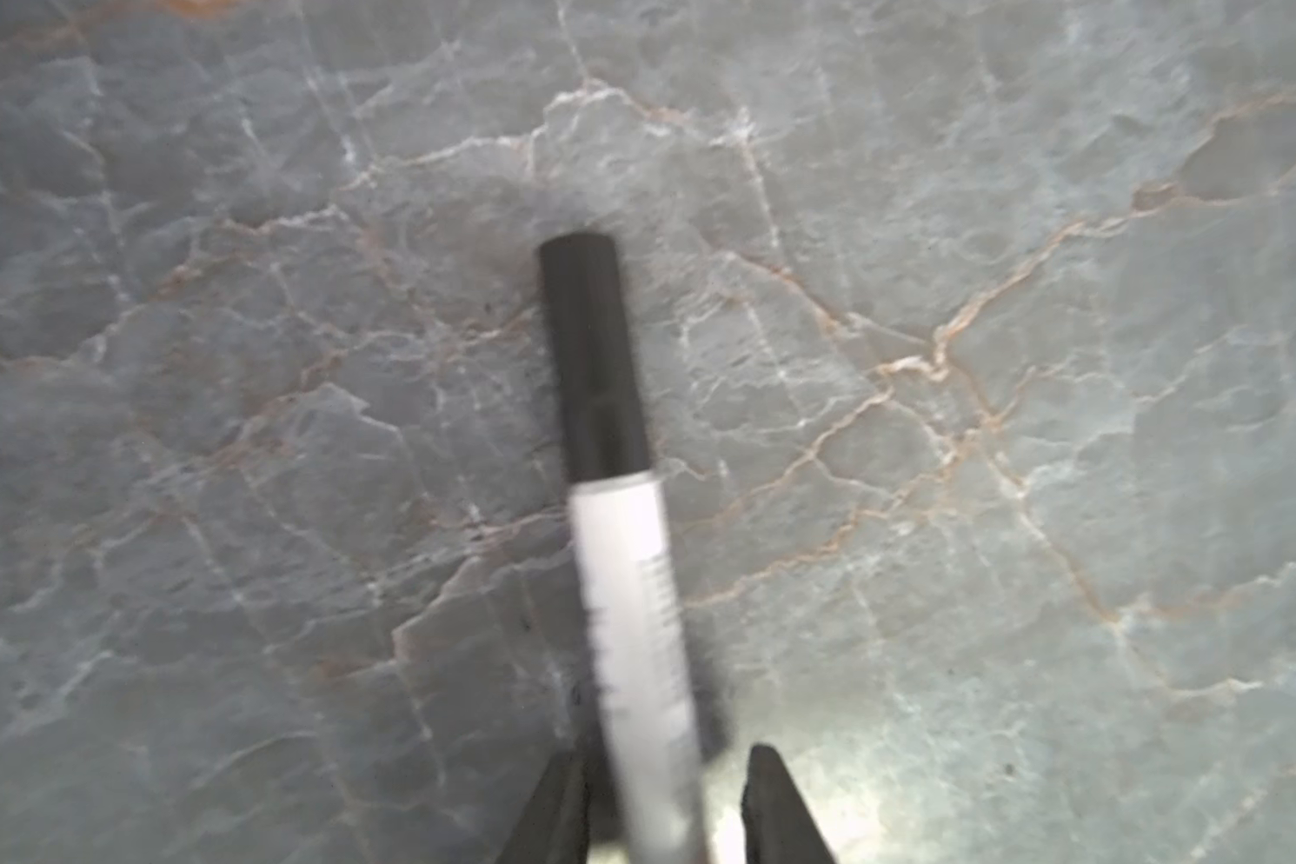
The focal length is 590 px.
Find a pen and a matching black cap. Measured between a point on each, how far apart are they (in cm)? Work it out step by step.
Pen: pixel (616, 508), depth ≈ 8.8 cm
Matching black cap: pixel (604, 435), depth ≈ 8.8 cm
Offset across the image ≈ 1.0 cm
Depth offset = 8.8 − 8.8 = 0.0 cm
Distance = √(offset across the image² + depth offset²) = √(1.0² + 0.0²) = 1.0 cm
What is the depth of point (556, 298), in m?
0.090
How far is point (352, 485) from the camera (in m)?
0.091
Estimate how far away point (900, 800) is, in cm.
11.2
